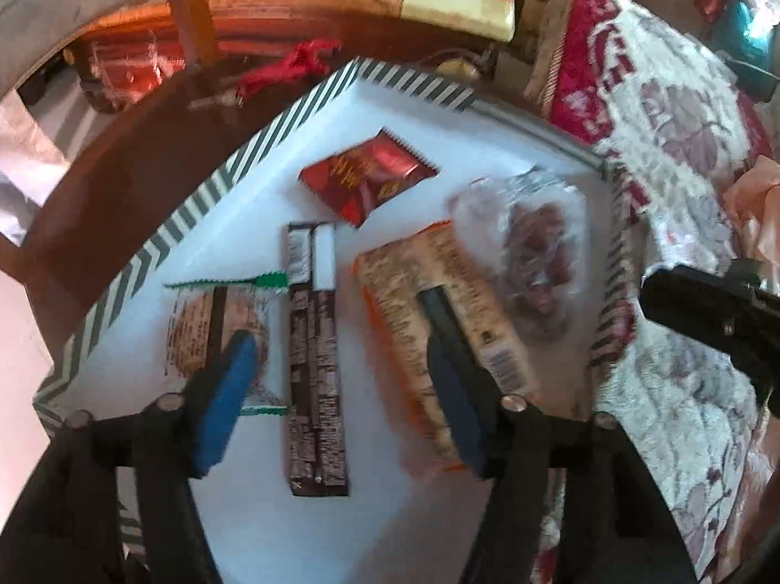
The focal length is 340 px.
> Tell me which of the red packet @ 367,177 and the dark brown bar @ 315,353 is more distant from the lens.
The red packet
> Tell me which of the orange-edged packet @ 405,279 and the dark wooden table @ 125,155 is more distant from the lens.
The dark wooden table
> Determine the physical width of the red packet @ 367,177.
37 mm
